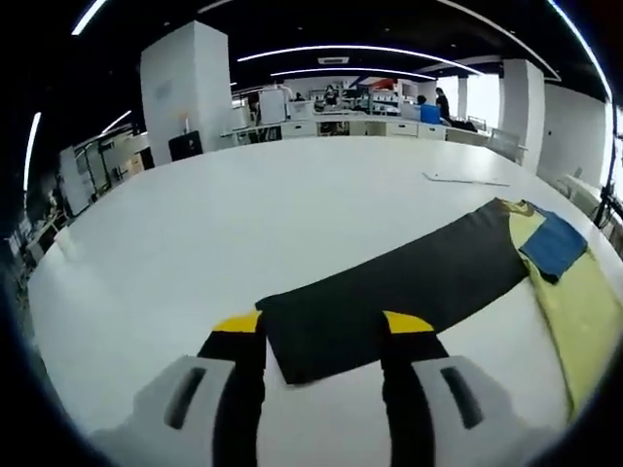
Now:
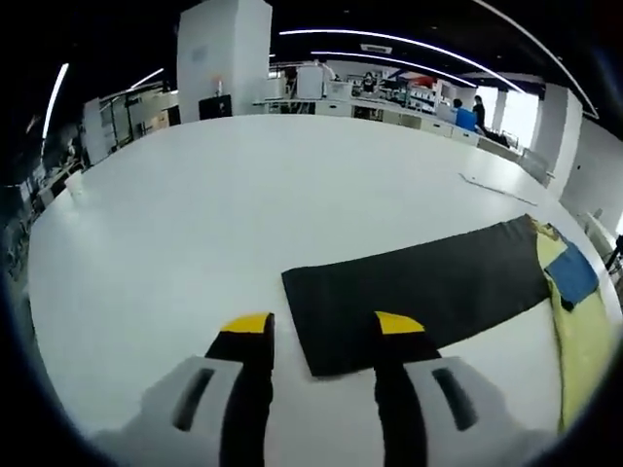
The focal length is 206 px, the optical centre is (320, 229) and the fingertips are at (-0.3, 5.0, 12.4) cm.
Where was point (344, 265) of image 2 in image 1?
[313, 286]
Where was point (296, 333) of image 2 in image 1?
[274, 358]
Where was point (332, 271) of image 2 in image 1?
[303, 295]
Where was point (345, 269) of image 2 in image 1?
[315, 291]
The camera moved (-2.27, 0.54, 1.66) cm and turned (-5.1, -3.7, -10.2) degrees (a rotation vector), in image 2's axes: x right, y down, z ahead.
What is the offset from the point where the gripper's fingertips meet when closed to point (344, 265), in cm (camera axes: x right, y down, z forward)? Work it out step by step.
In image 1: (313, 286)
Lens distortion: small
Corrected for the turn = (313, 286) rotated by (5.1, 3.7, 10.2) degrees = (318, 266)
Disparity in x = 318 - 344 = -26 px
Pixels from centre = 318 - 320 = -2 px
Depth = (focal length × move right - pixels from centre × move ahead) / disparity = (206 × (-2.27) - (-2) × 1.66) / (-26) = (-467.62 - (-3.32)) / (-26) = -464.3 / (-26) = 17.9 cm
Right of the camera = (x - centre x) × depth / focal length = (344 - 320) × 17.9 / 206 = 2.1 cm
Down from the camera = (y - centre y) × depth / focal length = (265 - 229) × 17.9 / 206 = 3.1 cm
Offset = (right, down, depth) - fingertips = (2.1, 3.1, 17.9) - (-0.3, 5.0, 12.4) = (2.4, -1.9, 5.5) cm
If I closed now, would that point be between the fingertips? no
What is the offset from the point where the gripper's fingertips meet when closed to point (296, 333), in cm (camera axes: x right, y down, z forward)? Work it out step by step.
In image 1: (274, 358)
Lens distortion: too large to triangulate
Depth by eye ≈ 13.2 cm
Right of the camera ≈ -1.7 cm
Down from the camera ≈ 7.3 cm
Offset = (right, down, depth) - fingertips = (-1.7, 7.3, 13.2) - (-0.3, 5.0, 12.4) = (-1.4, 2.3, 0.8) cm
If I closed now, would that point be between the fingertips? no
